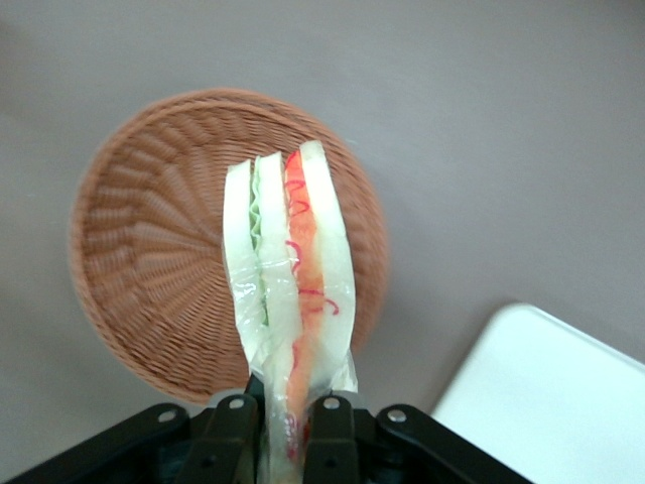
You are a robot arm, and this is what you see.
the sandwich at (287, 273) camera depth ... 15.1 centimetres
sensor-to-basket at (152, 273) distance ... 40.4 centimetres
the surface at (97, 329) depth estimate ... 37.3 centimetres
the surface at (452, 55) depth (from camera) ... 36.9 centimetres
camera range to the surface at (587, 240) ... 38.3 centimetres
